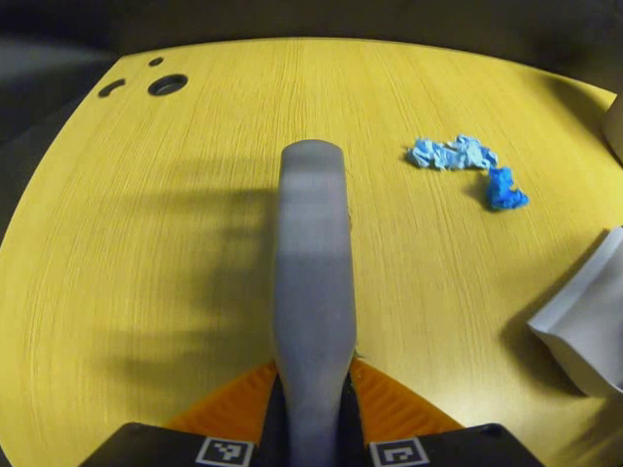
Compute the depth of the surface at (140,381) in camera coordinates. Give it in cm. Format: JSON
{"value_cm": 17.4}

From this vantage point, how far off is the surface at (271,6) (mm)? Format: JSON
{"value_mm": 338}

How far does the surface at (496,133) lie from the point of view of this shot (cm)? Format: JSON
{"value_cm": 30.5}

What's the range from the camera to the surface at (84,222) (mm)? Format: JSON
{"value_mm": 236}

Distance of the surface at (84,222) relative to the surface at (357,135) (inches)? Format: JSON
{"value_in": 10.8}

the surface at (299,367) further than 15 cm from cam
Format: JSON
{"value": false}

